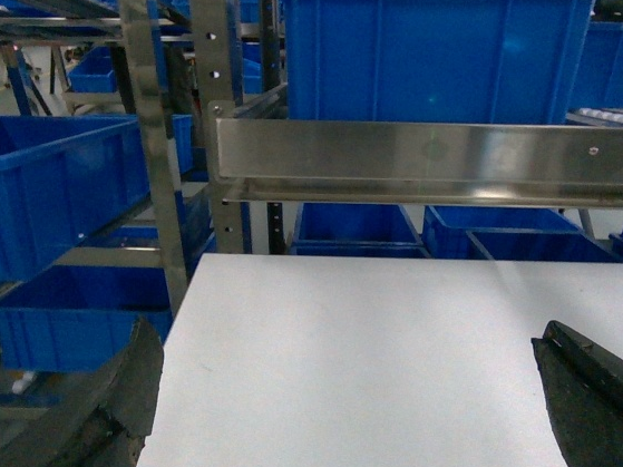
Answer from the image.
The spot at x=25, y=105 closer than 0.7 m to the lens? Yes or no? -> No
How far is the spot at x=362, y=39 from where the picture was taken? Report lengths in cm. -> Roughly 50.1 cm
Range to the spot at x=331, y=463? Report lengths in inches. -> Roughly 13.8 in
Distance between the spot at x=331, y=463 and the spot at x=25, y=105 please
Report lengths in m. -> Roughly 1.413 m
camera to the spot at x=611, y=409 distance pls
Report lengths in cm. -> Roughly 7.6 cm
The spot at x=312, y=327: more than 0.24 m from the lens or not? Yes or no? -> Yes
